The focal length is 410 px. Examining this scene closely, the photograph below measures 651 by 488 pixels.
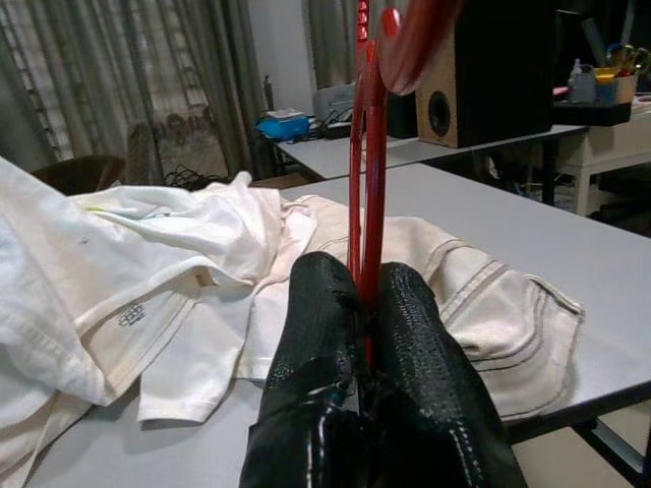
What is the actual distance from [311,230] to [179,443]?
243 millimetres

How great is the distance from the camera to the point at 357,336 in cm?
6.8

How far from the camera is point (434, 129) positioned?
3.562 ft

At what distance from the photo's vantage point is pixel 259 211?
442 mm

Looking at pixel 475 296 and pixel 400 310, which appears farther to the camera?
pixel 475 296

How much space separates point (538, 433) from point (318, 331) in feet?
0.820

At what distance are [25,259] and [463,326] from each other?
0.290 m

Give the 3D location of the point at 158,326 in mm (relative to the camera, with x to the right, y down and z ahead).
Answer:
(-128, 67, 327)

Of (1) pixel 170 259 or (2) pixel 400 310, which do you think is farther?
(1) pixel 170 259

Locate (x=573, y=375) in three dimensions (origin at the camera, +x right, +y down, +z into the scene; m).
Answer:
(0.167, 0.089, 0.273)

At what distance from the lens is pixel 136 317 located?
0.322 metres

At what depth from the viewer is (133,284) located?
320mm

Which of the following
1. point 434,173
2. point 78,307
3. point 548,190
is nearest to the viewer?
point 78,307

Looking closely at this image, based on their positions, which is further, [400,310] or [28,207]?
[28,207]

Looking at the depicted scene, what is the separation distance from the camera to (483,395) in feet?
0.199

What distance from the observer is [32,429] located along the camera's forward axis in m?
0.296

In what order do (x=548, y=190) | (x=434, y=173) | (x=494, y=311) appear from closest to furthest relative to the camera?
(x=494, y=311) < (x=434, y=173) < (x=548, y=190)

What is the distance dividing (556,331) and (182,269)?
0.879 ft

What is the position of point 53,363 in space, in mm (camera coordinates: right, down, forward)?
(-180, 82, 281)

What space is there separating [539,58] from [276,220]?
83.8cm

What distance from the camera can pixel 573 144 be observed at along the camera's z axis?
3.485ft

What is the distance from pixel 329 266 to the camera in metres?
0.083

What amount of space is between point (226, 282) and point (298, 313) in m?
0.260
